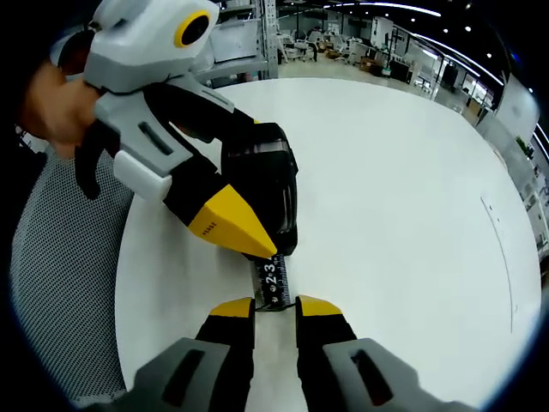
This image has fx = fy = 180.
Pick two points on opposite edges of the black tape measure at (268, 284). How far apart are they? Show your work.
True span ≈ 2.2 cm
Endpoints: (258, 286), (287, 281)
Apparent span = √((287 - 258)² + (286 - 281)²) = 29 px
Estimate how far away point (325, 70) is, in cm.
262.0
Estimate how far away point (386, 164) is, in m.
0.204
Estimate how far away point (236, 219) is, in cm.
8.6
